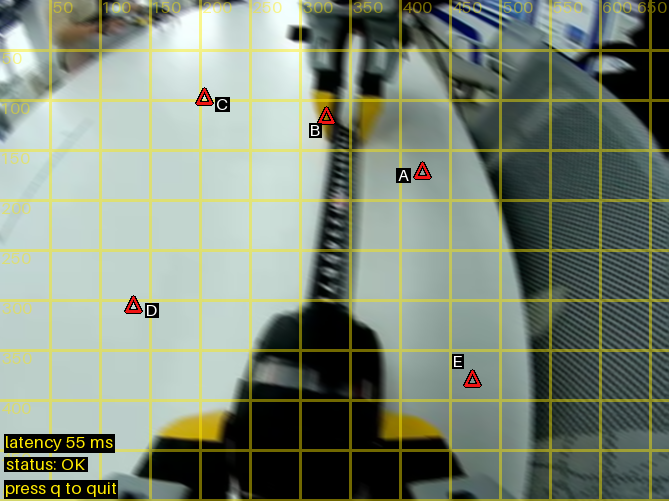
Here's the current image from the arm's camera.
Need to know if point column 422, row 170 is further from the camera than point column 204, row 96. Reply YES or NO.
NO

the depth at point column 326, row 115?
~0.262 m

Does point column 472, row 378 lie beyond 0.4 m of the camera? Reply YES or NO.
NO

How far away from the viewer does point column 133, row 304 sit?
~0.175 m

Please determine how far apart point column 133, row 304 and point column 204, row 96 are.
~0.320 m

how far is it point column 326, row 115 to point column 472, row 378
~0.252 m

